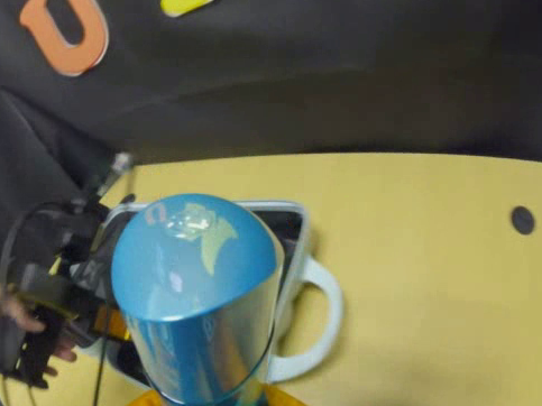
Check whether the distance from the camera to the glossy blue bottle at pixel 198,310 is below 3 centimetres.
No
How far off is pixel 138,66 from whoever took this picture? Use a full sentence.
The depth of pixel 138,66 is 63.2 centimetres.
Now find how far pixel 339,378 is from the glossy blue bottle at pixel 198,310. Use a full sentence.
The real-world distance between the glossy blue bottle at pixel 198,310 and pixel 339,378 is approximately 41.2 centimetres.
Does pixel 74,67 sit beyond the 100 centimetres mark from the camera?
No
